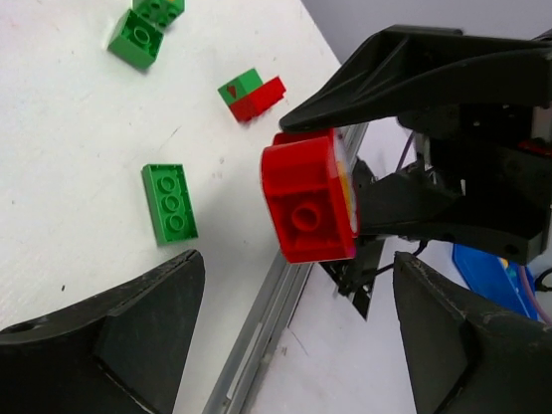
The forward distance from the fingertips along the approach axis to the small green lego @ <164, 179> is 14.1 centimetres.
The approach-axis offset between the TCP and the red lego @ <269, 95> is 27.6 centimetres.
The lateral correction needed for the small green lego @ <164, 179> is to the left.
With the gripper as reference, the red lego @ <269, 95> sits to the left.
